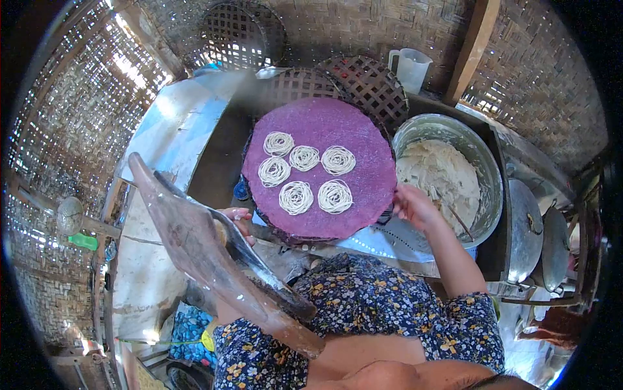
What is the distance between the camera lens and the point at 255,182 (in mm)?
473

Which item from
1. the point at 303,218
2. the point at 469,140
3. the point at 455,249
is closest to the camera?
the point at 455,249

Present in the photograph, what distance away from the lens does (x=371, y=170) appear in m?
0.443

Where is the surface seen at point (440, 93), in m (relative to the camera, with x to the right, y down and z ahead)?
(0.549, -0.436, 0.630)

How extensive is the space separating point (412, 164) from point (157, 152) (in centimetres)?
91.7

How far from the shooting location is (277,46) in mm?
665

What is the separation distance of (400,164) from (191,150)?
2.222 ft

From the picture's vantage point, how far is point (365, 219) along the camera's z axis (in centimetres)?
40.0

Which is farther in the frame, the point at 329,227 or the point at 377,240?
the point at 377,240

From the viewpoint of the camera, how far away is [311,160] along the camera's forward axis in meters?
0.474

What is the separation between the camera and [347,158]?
45.9 centimetres

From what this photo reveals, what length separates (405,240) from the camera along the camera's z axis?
1.898 feet

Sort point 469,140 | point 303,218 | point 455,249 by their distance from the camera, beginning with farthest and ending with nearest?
point 469,140 → point 303,218 → point 455,249

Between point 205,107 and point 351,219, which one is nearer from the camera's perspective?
point 351,219

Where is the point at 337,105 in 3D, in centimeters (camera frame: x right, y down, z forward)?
(7.2, -25.1, 50.8)

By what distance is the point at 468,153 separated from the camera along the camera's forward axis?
544 millimetres

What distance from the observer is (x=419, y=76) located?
20.94 inches

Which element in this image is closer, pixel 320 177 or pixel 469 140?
pixel 320 177

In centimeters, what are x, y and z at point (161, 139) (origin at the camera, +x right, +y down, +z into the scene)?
(-55.7, -21.1, 56.5)

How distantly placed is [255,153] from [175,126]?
38.2 centimetres

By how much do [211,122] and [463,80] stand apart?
2.788 feet

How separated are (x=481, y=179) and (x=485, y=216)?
5.88 inches

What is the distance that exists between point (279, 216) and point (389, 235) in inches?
14.35
